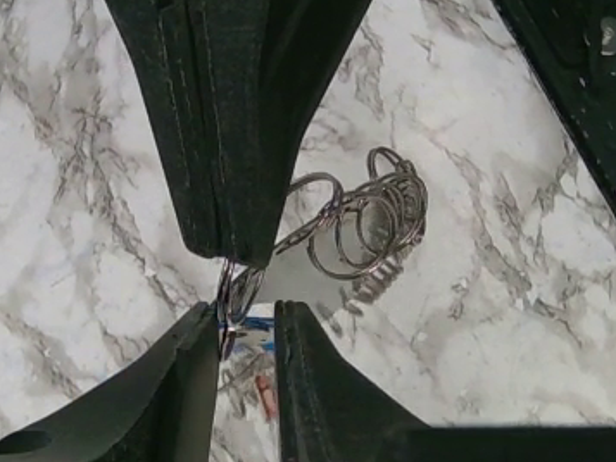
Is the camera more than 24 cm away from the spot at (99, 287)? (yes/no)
Yes
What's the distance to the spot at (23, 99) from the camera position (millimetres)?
531
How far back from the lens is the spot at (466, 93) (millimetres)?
498
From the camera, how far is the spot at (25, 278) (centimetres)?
48.8
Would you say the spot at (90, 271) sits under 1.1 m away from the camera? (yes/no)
Yes
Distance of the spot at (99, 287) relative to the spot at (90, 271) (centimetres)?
1.4
